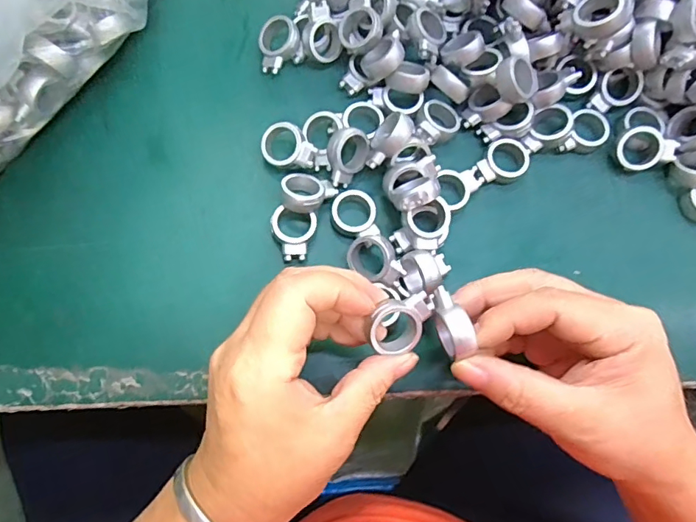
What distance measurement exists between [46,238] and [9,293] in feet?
0.120

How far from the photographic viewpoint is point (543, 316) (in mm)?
215

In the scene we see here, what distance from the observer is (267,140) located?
0.939ft

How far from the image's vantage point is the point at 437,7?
12.31 inches

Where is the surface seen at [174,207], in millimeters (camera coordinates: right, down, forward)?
(-105, -32, 284)

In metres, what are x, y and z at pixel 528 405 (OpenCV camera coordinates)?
(0.077, 0.062, 0.213)

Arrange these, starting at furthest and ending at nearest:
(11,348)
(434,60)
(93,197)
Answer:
(434,60) → (93,197) → (11,348)

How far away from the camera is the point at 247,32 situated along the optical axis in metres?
0.318

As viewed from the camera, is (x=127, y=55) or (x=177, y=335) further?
(x=127, y=55)

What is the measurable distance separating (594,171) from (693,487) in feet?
0.598

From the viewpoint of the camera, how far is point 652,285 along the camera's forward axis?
30.1 centimetres

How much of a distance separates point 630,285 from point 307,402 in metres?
0.216

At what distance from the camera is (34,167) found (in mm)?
278

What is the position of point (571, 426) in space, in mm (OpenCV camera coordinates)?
(94, 70, 211)

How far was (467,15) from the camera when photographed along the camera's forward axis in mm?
324

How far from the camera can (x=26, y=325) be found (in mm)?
257

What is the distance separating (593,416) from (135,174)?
0.887 feet

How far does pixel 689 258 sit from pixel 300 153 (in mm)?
242

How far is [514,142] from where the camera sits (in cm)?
30.6

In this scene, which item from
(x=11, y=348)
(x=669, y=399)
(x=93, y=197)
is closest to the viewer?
(x=669, y=399)

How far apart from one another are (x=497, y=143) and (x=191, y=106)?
0.192 meters

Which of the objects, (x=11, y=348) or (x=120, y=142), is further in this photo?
(x=120, y=142)

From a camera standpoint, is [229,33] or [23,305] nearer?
[23,305]
